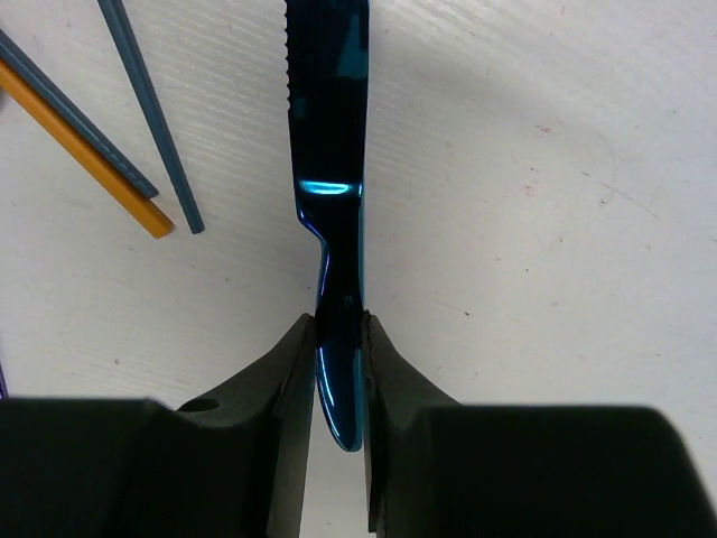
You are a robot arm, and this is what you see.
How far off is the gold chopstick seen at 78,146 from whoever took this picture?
14.5 centimeters
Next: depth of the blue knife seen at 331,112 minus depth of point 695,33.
-3.4 centimeters
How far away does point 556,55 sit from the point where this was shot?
14.0 centimeters
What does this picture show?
A dark gripper holds a shiny blue table knife above a scuffed white surface, with a few thin sticks lying to the left.
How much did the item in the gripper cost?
The photo doesn't show what it cost, so I can't tell.
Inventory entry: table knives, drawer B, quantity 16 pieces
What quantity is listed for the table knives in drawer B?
16 pieces
